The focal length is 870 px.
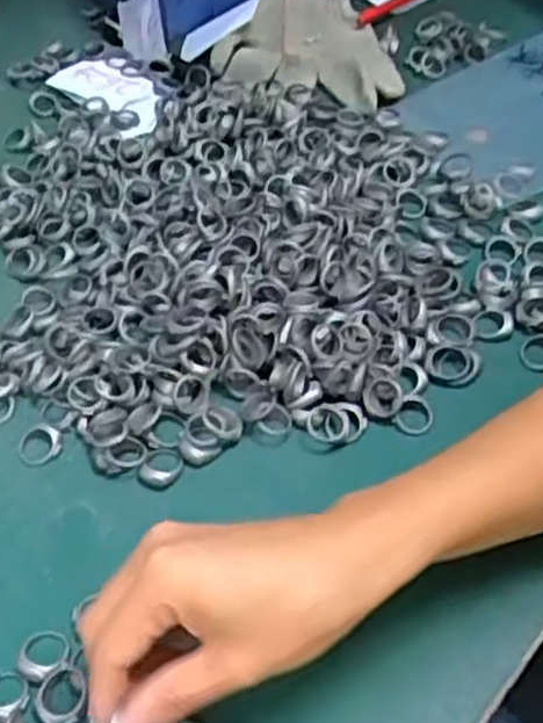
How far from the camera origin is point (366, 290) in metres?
0.52

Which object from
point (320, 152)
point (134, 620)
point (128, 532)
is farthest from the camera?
point (320, 152)

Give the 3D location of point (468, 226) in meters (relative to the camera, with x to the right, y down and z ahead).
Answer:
(0.128, -0.088, 0.569)

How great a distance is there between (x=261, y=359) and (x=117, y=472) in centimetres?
10.2

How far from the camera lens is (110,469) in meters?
0.46

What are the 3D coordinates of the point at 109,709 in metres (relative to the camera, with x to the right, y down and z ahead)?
(-0.059, 0.127, 0.321)

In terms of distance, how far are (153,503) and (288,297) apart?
0.484 feet

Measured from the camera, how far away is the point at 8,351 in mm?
505

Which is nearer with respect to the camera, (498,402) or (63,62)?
(498,402)

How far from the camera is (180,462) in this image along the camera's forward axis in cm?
46.1

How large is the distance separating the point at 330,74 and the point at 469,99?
0.359 feet

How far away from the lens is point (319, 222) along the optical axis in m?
0.55

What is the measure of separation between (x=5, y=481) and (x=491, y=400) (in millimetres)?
268

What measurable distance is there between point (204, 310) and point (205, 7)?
0.38 metres

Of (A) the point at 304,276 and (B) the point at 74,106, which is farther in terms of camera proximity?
(B) the point at 74,106

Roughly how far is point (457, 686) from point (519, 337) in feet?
0.68

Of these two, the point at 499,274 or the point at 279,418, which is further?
the point at 499,274

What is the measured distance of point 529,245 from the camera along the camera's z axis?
0.56 metres

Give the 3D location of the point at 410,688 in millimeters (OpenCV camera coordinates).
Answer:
(60, 143, 387)

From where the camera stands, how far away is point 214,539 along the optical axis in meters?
0.32

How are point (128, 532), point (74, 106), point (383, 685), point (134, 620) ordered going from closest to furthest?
point (134, 620), point (383, 685), point (128, 532), point (74, 106)

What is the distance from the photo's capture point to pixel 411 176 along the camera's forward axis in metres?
0.60

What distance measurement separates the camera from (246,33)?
2.289ft
